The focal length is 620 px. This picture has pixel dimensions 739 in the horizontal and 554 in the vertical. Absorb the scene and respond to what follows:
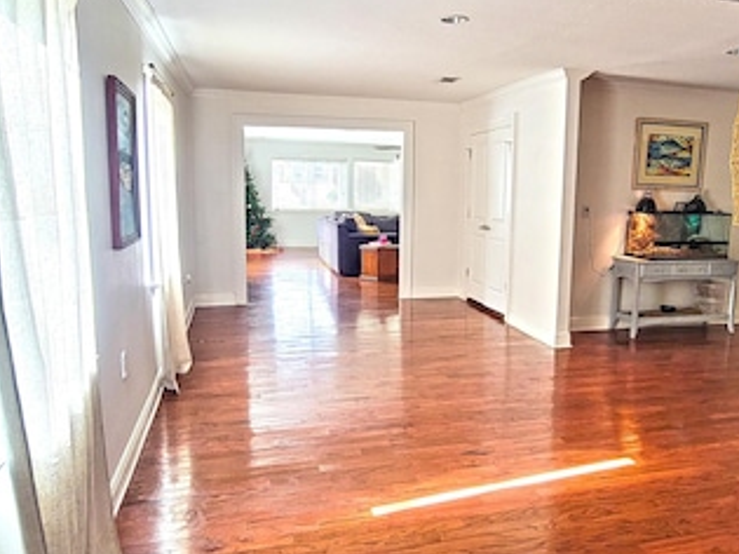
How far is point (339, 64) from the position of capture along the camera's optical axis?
499 centimetres

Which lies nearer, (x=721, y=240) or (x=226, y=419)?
(x=226, y=419)

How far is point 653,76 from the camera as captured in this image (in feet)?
16.9

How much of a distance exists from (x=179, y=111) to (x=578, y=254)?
393cm

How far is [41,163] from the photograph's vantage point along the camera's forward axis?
1.60 meters

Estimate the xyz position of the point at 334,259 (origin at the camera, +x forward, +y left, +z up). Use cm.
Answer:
(919, 46, 27)

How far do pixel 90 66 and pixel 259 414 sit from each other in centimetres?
206

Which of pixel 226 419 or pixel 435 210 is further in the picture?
pixel 435 210

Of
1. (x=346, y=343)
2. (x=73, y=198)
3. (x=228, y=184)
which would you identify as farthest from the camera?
(x=228, y=184)

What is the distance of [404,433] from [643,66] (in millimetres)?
3478

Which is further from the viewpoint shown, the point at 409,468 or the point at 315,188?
the point at 315,188

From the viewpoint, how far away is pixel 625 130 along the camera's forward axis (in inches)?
222

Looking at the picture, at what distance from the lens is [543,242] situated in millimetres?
5381

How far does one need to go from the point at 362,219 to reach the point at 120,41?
22.7 ft

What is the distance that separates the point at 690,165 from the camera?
5.81m

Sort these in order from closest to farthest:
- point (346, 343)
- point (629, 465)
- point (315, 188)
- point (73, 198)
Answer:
point (73, 198) → point (629, 465) → point (346, 343) → point (315, 188)

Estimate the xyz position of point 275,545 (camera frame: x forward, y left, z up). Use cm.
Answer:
(239, 34, -100)

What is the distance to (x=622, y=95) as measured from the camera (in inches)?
220

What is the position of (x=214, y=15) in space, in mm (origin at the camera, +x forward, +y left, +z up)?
(3683, 878, 1526)

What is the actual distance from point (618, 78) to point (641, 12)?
2321mm

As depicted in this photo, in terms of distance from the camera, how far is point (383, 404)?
3.83 meters

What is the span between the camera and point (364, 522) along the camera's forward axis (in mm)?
2528

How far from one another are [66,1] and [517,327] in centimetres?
473
